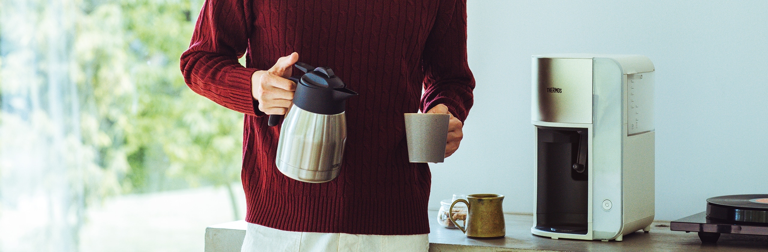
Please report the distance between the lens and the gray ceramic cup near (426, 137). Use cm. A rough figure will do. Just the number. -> 185
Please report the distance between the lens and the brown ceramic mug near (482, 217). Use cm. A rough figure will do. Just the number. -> 233
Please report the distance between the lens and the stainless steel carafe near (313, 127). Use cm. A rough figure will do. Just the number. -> 168
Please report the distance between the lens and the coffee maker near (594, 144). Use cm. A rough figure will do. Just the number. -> 230
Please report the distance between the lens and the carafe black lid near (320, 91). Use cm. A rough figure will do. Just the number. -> 165
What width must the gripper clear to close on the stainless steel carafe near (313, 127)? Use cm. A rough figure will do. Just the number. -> 12
